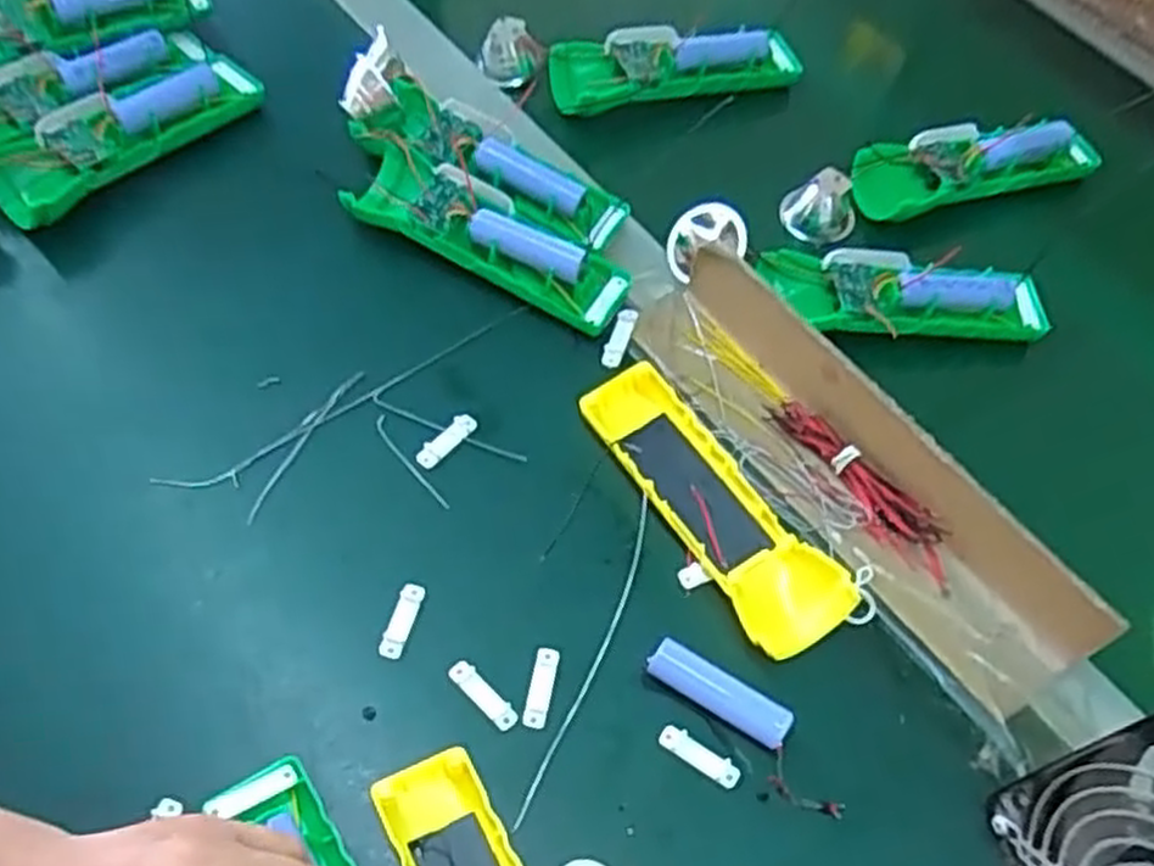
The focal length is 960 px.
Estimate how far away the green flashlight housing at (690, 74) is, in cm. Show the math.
Opposite edges: (549, 80), (789, 45)
Actual span ≈ 15.6 cm
Span in the image = √((789 - 549)² + (80 - 45)²) = 243 px
Distance = focal length × actual span / span in the image = 960 × 15.6 / 243 = 61.6 cm
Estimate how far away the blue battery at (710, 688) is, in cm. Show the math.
Opposite edges: (651, 653), (788, 736)
Actual span ≈ 7.1 cm
Span in the image = √((788 - 651)² + (736 - 653)²) = 160 px
Distance = focal length × actual span / span in the image = 960 × 7.1 / 160 = 42.6 cm
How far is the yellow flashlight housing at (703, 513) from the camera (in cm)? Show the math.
Opposite edges: (624, 371), (824, 639)
Actual span ≈ 16.2 cm
Span in the image = √((824 - 624)² + (639 - 371)²) = 334 px
Distance = focal length × actual span / span in the image = 960 × 16.2 / 334 = 46.6 cm
